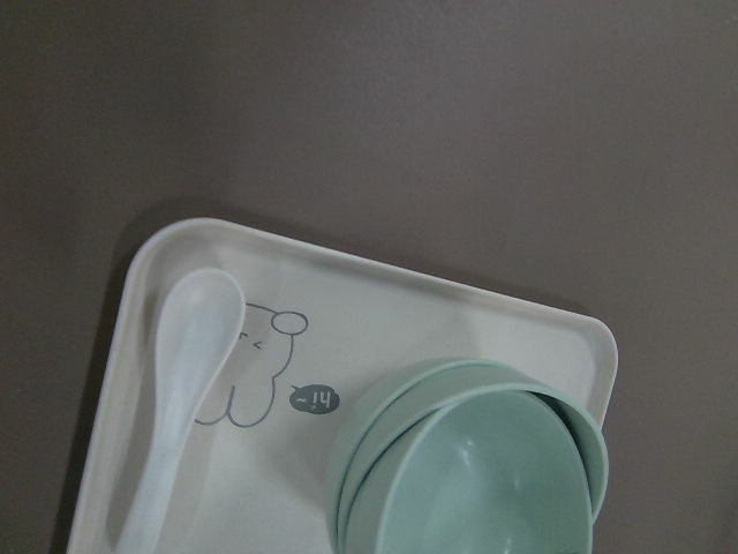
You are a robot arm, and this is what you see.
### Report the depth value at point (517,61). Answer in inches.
~12.4 inches.

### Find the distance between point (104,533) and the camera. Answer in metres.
~0.250 metres.

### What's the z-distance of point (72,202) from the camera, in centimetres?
~23.1 centimetres.

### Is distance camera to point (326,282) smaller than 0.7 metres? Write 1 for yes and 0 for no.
1

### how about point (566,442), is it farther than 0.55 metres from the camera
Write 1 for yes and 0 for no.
0

